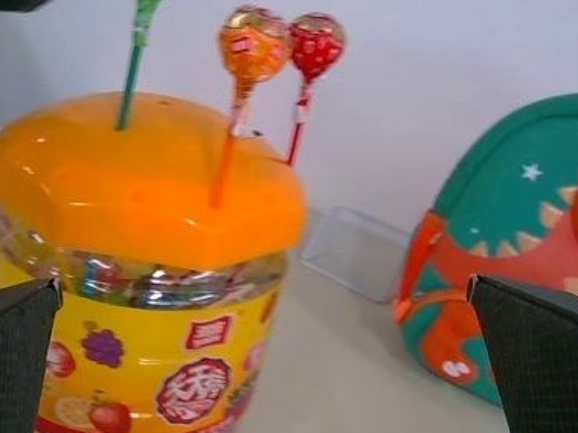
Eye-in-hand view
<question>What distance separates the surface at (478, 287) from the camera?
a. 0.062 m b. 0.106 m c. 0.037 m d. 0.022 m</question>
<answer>b. 0.106 m</answer>
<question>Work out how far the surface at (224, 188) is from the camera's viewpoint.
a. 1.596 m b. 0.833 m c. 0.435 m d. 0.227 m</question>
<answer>d. 0.227 m</answer>
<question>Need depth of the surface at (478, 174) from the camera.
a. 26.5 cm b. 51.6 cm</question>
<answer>b. 51.6 cm</answer>
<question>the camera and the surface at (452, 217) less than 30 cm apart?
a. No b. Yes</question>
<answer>a. No</answer>
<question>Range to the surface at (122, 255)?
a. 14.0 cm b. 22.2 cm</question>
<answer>b. 22.2 cm</answer>
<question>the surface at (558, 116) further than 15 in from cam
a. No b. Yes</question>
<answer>b. Yes</answer>
